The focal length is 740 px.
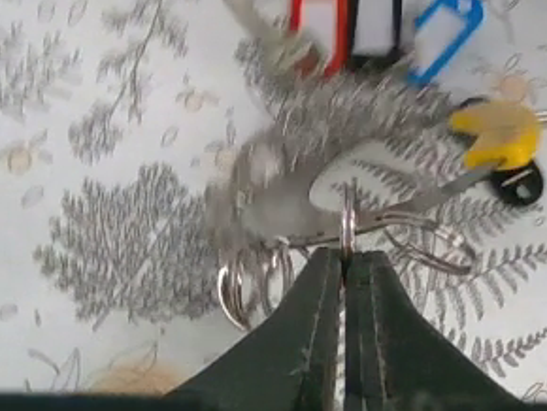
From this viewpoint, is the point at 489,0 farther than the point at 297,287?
Yes

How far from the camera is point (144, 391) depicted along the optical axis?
9.68 inches

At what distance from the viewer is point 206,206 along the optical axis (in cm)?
26.6

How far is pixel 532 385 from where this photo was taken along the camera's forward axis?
0.839 feet

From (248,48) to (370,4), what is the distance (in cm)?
5.1

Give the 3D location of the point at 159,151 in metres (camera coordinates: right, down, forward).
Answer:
(-0.041, -0.020, 0.272)

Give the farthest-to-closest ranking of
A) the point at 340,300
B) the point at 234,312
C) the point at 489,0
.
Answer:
the point at 489,0 > the point at 234,312 > the point at 340,300

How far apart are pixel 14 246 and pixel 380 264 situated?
165mm

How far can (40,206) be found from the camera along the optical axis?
0.861 ft

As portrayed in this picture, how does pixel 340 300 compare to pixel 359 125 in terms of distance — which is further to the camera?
pixel 359 125

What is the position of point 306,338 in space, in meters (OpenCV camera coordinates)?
(0.004, 0.017, 0.096)

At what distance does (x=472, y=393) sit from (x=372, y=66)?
222 millimetres

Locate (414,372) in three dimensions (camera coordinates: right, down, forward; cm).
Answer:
(1.6, 1.9, 8.3)

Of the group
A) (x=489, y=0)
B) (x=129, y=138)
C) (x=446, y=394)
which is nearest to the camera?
(x=446, y=394)

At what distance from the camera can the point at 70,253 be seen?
0.258 meters

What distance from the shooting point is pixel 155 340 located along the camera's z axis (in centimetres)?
25.1

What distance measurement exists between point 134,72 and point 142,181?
0.145ft

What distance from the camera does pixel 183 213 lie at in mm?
265

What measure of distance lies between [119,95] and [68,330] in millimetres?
87

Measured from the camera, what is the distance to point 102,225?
0.262 meters

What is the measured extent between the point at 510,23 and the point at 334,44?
0.081 m

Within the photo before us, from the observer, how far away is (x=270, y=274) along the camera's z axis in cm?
25.4

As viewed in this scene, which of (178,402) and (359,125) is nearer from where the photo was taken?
(178,402)
